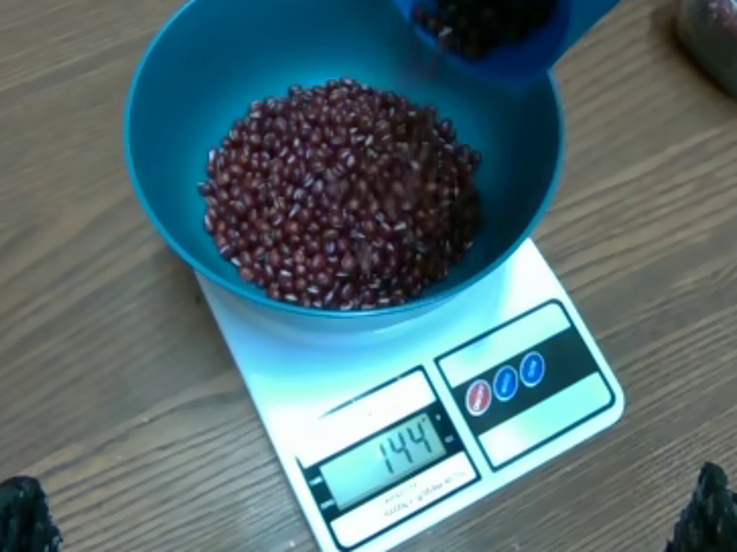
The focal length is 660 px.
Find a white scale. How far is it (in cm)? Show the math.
Location: (283, 384)
Opposite edges: (267, 428), (562, 286)
Span in pixels = √((562 - 267)² + (428 - 286)²) = 327 px
True span ≈ 15.0 cm
Depth = focal length · true span / span in pixels = 660 · 15.0 / 327 = 30.3 cm
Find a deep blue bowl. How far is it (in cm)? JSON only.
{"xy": [163, 141], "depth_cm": 26.7}
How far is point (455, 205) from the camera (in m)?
0.294
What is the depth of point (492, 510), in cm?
29.2
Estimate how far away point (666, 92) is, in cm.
38.7
